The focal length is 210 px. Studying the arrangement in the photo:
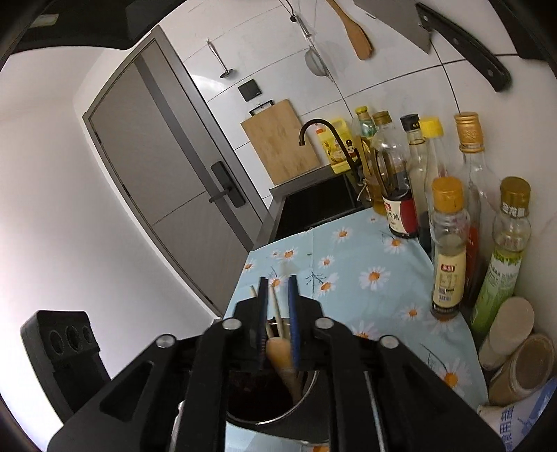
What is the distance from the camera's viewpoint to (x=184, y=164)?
1.116 metres

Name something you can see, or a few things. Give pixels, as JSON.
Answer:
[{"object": "thin chopsticks", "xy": [276, 307]}]

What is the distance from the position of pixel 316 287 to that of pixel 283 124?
78.0 centimetres

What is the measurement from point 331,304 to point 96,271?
139.1 cm

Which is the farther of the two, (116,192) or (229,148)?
(116,192)

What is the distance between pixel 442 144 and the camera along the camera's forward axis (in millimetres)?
193

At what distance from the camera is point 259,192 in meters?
1.132

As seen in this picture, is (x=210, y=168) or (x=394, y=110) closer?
(x=394, y=110)

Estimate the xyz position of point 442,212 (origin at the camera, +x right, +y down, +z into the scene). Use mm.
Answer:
(161, -17, 161)

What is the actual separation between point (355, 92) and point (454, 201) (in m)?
0.627

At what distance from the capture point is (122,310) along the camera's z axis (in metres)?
1.062

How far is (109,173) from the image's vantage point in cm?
117.9

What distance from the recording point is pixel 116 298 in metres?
1.056

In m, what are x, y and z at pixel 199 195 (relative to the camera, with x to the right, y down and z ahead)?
(-0.460, -0.207, 1.209)

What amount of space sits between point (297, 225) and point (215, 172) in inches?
24.35

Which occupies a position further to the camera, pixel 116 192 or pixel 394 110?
pixel 116 192

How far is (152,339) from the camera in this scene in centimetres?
117.8

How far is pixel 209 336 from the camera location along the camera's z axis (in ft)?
0.227
